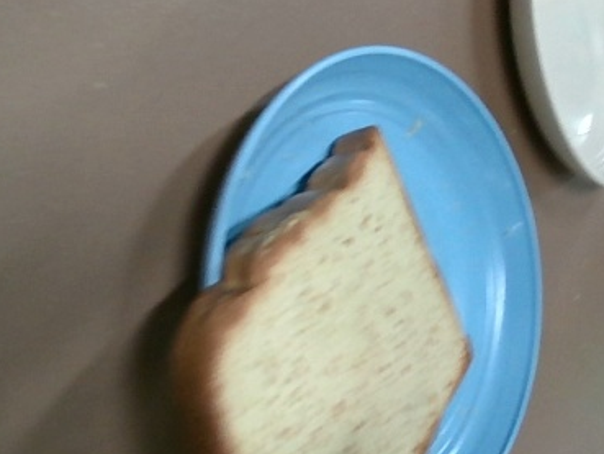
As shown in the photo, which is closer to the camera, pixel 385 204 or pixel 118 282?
pixel 118 282

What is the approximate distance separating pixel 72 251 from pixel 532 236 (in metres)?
0.223

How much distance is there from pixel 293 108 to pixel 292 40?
0.036m

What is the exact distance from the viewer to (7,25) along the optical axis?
0.608 feet

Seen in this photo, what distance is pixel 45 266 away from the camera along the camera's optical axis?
18.6 cm

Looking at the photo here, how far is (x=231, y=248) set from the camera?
201 mm

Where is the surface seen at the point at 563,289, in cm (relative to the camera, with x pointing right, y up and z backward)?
(17.1, -4.0, -40.1)

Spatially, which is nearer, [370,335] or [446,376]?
[370,335]

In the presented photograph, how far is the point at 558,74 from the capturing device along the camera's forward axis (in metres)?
0.403

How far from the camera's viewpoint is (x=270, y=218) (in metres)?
0.210

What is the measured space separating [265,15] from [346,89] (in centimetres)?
4.1

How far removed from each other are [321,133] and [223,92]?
0.042 metres

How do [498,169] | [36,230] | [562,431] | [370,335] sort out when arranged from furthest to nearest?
[562,431], [498,169], [370,335], [36,230]

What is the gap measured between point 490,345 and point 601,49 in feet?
0.858

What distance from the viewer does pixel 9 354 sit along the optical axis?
17.8 centimetres

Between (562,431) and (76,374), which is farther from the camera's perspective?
(562,431)

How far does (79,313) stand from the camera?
0.191 metres

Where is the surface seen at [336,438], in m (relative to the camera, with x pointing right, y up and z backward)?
(0.011, -0.067, -0.198)

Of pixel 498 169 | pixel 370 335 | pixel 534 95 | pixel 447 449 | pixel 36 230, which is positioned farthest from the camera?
pixel 534 95

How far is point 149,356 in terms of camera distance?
205mm

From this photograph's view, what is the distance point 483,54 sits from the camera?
0.352m

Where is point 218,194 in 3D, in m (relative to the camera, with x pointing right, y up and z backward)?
(-0.029, 0.011, -0.227)

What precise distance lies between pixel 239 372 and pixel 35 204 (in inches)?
2.97
